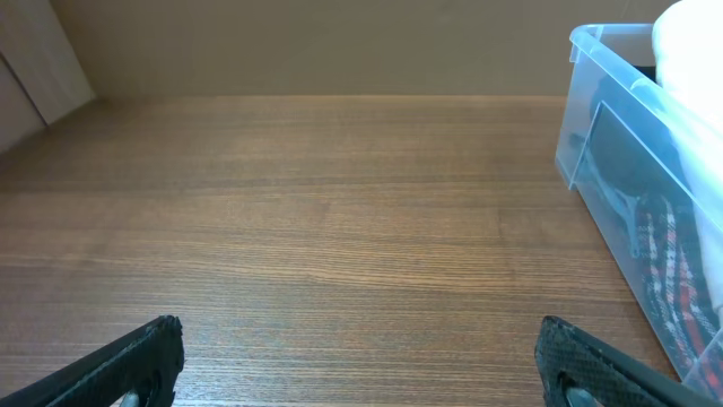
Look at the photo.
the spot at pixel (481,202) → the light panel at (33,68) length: 65 cm
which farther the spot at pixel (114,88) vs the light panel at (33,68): the spot at pixel (114,88)
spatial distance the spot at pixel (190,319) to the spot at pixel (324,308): 10 cm
